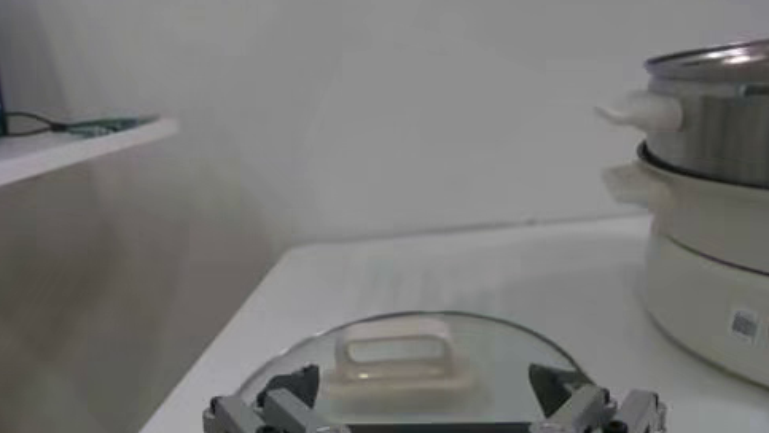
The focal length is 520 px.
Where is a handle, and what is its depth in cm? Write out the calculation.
Pixel: (650, 112)
Edges: (596, 111), (682, 111)
Span in the image = 682 - 596 = 86 px
Real span ≈ 6.2 cm
Distance = focal length * real span / span in the image = 520 * 6.2 / 86 = 37.5 cm
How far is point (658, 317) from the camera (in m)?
0.438
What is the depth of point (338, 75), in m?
0.704
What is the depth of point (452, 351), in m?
0.377
